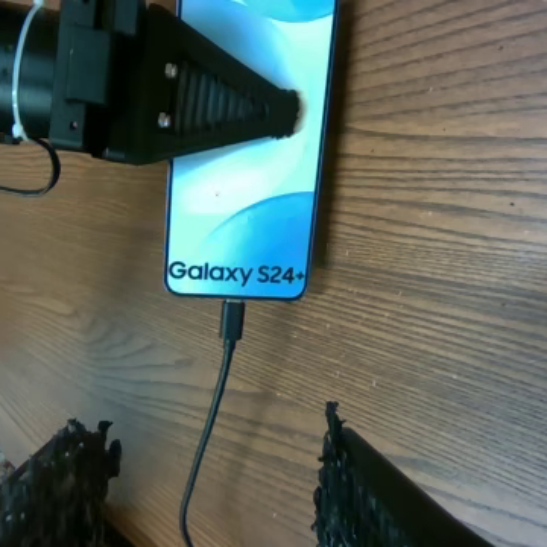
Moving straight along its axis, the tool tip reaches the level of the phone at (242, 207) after 16.5 cm.
